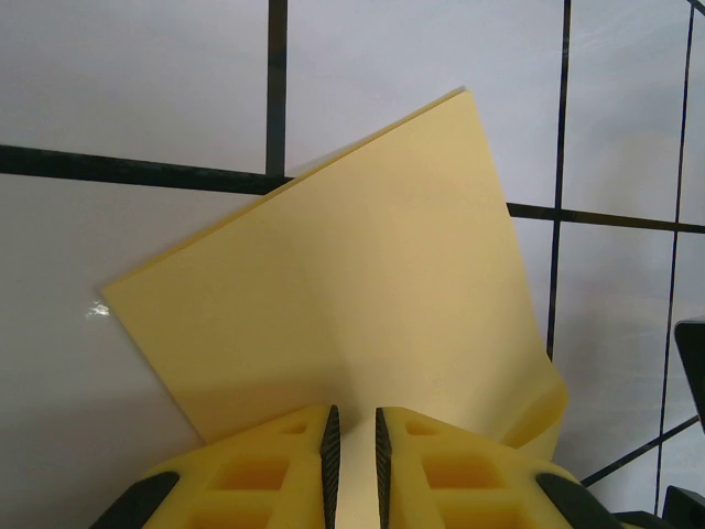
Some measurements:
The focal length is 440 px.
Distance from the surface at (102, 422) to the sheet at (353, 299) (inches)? 2.1 in
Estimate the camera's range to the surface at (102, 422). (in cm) 7.0 cm
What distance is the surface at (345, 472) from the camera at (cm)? 9.9 cm
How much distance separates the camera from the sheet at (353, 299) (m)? 0.097 m
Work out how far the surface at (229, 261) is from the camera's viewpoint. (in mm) 80 mm
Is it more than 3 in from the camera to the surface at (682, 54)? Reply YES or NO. YES
